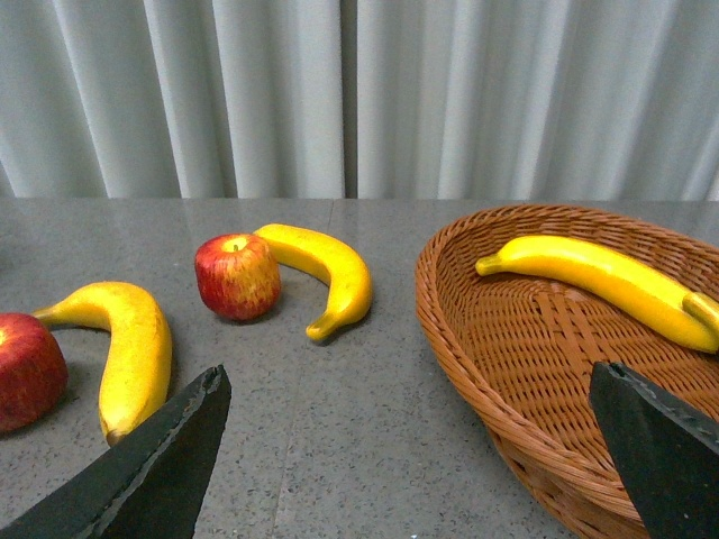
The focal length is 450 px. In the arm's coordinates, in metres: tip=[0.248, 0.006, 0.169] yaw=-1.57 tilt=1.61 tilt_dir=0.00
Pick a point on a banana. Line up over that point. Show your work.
Banana: pixel (595, 276)
Where the gripper would land: below the picture
Offset right in the picture ≈ 0.190 m
Offset up in the picture ≈ 0.255 m
Picture right, in the arm's axes = (cos(yaw), sin(yaw)) = (cos(-1.57), sin(-1.57)) = (0.001, -1.000)
Picture up, in the arm's axes = (-sin(yaw), cos(yaw)) = (1.000, 0.001)
Move = offset right × picture right + offset up × picture up = 0.190 × (0.001, -1.000) + 0.255 × (1.000, 0.001) = (0.255, -0.190) m
Target = tip + move = (0.248, 0.006) + (0.255, -0.190) = (0.503, -0.184) m
Distance to move = √(0.255² + (-0.190)²) = 0.318 m
Lined up to begin with (within 0.02 m)? 0.318 ≥ 0.02, so no
